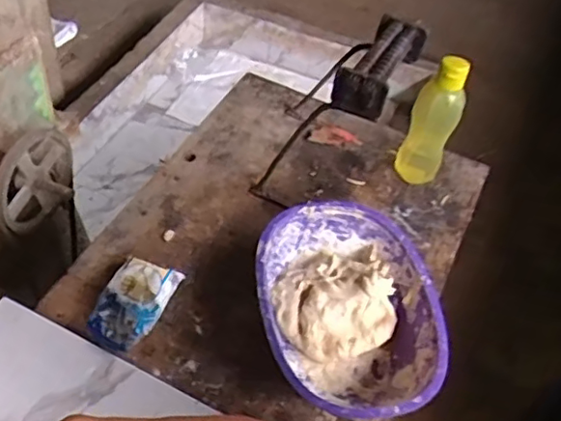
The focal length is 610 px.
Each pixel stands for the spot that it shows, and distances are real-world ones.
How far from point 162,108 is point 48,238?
1.20m

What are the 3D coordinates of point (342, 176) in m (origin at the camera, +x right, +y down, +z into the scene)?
(0.100, -0.056, 0.992)

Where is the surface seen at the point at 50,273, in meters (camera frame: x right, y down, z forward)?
(-0.498, 0.137, 1.302)

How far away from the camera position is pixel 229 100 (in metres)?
1.12

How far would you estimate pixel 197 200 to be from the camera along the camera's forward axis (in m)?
0.95

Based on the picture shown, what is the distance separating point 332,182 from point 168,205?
26.7 cm

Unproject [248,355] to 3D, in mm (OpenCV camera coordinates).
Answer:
(-41, 186, 779)

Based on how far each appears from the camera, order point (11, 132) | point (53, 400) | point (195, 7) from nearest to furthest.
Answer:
1. point (53, 400)
2. point (11, 132)
3. point (195, 7)

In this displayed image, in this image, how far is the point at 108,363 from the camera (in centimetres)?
73.4

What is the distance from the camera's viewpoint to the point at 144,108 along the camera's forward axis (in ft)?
7.66

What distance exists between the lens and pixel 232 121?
1.08 metres

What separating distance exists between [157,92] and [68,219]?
3.833ft

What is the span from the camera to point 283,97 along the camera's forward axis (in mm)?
1132

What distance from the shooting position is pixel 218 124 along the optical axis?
1.07 m

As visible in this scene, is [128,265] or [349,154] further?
[349,154]

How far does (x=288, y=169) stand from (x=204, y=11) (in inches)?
66.68

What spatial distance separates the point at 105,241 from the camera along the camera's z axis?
34.24 inches

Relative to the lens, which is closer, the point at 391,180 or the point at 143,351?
the point at 143,351

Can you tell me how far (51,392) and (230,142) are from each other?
506 mm

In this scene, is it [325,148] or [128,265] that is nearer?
[128,265]

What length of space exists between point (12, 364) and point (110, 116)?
156.1cm

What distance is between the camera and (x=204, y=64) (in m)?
2.52

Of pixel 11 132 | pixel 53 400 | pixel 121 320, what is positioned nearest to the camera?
pixel 53 400
